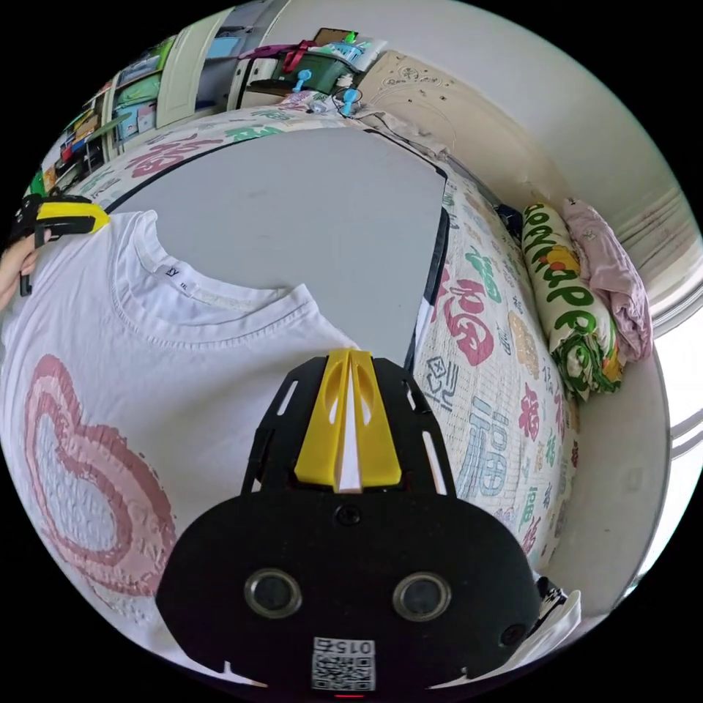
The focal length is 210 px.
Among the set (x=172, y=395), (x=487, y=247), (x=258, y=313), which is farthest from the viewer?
(x=487, y=247)

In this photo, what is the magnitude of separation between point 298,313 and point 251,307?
2.32 inches

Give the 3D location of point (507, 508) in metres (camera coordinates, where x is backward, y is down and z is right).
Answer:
(-0.356, 0.386, 0.401)

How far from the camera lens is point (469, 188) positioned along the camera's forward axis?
1134 millimetres

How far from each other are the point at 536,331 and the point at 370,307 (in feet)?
3.23

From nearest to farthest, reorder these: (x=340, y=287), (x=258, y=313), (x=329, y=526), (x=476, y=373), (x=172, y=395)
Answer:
(x=329, y=526), (x=172, y=395), (x=258, y=313), (x=340, y=287), (x=476, y=373)

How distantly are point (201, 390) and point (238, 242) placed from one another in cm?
22.0

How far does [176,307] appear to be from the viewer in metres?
0.19

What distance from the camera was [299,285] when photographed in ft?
0.88

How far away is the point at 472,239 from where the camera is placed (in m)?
0.69

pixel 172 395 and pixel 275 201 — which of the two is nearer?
pixel 172 395

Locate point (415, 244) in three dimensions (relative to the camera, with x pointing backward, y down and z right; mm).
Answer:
(-434, -268, 149)

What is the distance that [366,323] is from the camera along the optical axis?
302mm

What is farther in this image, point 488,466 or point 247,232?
point 488,466

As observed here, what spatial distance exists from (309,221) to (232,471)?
401 millimetres

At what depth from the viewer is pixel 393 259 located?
1.243 feet

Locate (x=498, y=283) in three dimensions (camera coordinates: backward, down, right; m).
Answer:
(-0.675, -0.302, 0.582)

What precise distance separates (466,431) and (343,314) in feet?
1.04

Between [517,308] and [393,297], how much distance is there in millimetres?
736

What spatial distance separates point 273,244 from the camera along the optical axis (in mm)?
281

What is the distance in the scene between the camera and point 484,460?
1.172 feet

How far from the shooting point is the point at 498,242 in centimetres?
91.5

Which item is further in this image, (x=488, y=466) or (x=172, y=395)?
(x=488, y=466)
